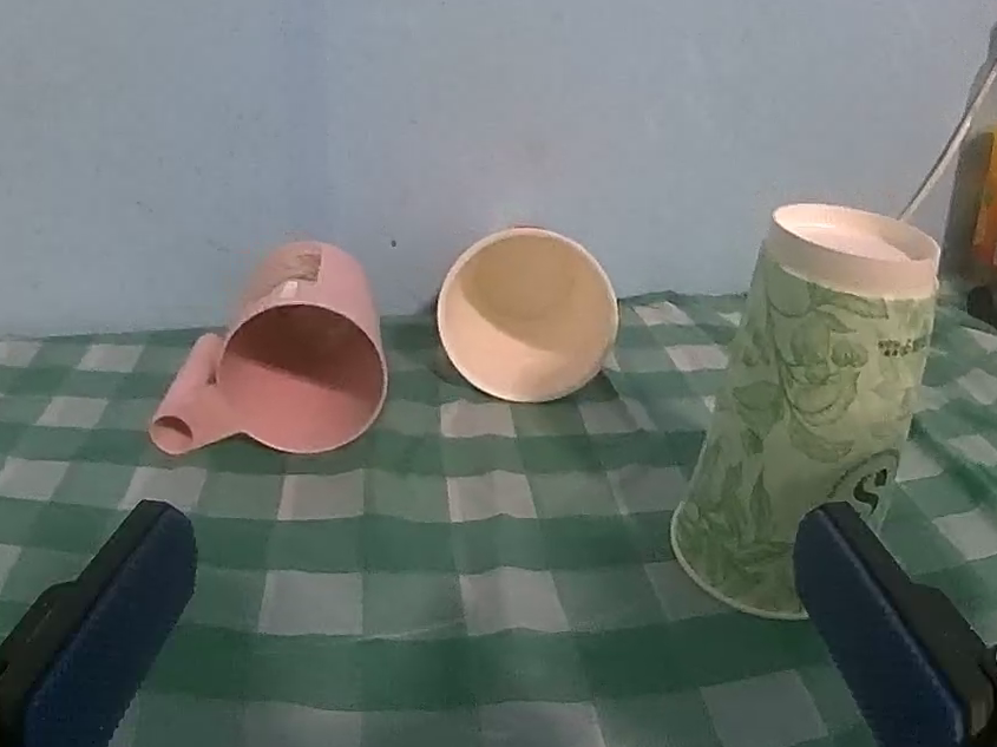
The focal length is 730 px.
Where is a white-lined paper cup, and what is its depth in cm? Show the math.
Location: (530, 312)
Edges: (445, 275), (608, 356)
Apparent size = sqrt((608 - 445)**2 + (356 - 275)**2) = 182 px
True size ~ 9.1 cm
Depth = focal length * true size / apparent size = 730 * 9.1 / 182 = 36.5 cm
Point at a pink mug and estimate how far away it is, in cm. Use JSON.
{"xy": [290, 353], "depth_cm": 37.7}
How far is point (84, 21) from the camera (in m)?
0.341
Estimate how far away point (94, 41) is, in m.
0.347
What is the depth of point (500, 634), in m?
0.223
